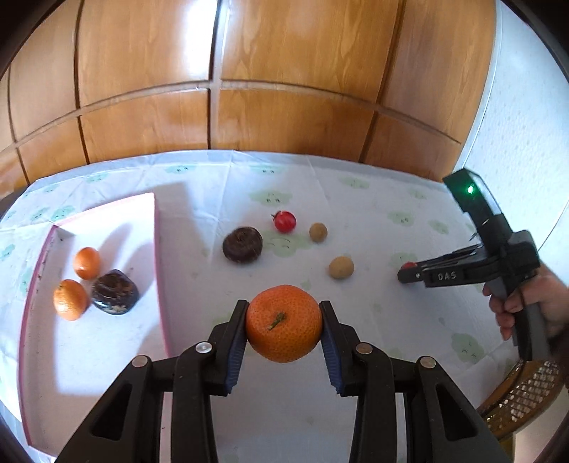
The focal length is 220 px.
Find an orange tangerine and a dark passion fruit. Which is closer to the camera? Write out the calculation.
Orange tangerine: pixel (283, 323), depth ≈ 9.0 cm
Dark passion fruit: pixel (115, 293), depth ≈ 14.4 cm
Compare the depths: 9.0 < 14.4
Closer: orange tangerine
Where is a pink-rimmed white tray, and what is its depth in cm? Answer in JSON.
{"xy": [143, 270], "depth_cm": 19.8}
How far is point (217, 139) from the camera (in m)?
0.444
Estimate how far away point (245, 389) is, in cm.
14.3
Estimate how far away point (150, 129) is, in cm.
38.4
